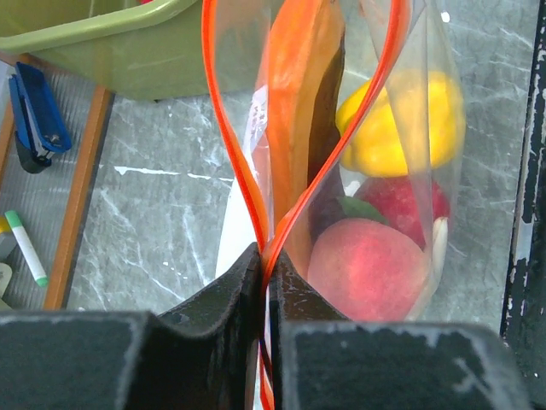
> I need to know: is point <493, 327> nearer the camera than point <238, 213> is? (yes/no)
yes
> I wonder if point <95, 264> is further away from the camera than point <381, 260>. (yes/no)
yes
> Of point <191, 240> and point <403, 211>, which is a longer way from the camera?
When point <191, 240> and point <403, 211> are compared by camera distance, the farther is point <191, 240>.
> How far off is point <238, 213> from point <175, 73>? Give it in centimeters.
The 3D distance between point <175, 73> and point <238, 213> comes to 14.6 centimeters.
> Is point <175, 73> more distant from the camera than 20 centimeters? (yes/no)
yes
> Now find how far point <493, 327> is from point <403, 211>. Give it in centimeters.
In the real scene, point <403, 211> and point <493, 327> are separated by 13.7 centimeters, point to point.
